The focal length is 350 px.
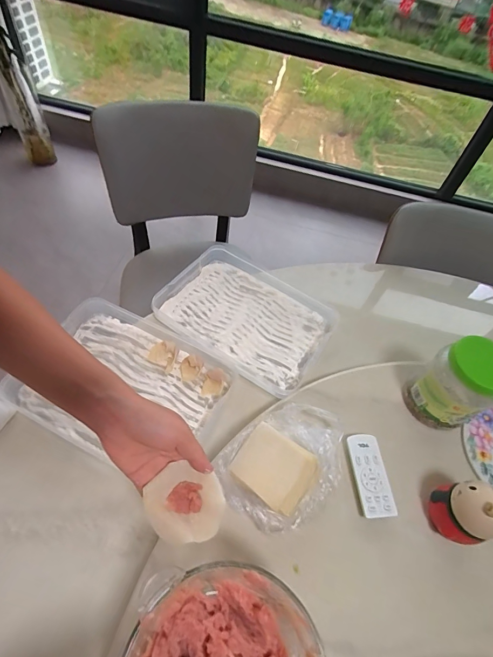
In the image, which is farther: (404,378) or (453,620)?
(404,378)

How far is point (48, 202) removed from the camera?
82.75 inches

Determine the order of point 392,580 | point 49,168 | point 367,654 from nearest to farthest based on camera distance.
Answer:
1. point 367,654
2. point 392,580
3. point 49,168

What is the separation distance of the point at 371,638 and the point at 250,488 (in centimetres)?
21.1

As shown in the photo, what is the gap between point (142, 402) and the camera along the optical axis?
348mm

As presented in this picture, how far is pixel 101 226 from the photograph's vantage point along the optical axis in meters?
2.07

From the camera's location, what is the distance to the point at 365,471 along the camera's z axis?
498 millimetres

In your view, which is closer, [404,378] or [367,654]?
[367,654]

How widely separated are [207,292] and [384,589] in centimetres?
54.6

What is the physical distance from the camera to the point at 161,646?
13.30 inches

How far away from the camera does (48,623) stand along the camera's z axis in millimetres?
430

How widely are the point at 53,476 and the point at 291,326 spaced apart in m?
0.46

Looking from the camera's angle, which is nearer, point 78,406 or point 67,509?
point 78,406

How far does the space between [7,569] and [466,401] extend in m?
0.64

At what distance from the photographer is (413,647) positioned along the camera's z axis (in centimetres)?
41.5

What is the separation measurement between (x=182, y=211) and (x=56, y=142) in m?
1.78

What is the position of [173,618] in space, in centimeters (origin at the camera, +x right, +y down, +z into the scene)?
(-7.4, 29.1, 36.3)

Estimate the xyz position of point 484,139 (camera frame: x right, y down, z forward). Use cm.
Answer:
(112.6, -89.7, 163.6)

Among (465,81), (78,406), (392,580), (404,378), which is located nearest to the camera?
(78,406)

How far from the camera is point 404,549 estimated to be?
1.566 feet

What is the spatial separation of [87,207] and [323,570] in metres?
2.28

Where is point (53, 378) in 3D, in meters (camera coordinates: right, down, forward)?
(-0.187, 0.047, 0.342)

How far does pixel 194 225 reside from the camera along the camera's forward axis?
202.8 cm
